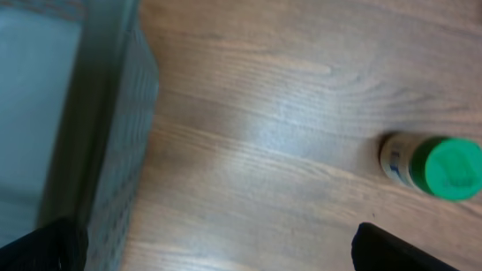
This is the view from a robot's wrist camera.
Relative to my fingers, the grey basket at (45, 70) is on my left.
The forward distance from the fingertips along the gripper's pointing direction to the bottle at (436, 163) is 17.5 cm.
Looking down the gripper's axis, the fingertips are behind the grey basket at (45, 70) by 29.3 cm.
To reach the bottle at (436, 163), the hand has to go right.
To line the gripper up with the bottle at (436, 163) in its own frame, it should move 22.4 cm right and 8.3 cm down.
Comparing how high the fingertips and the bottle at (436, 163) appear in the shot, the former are lower.
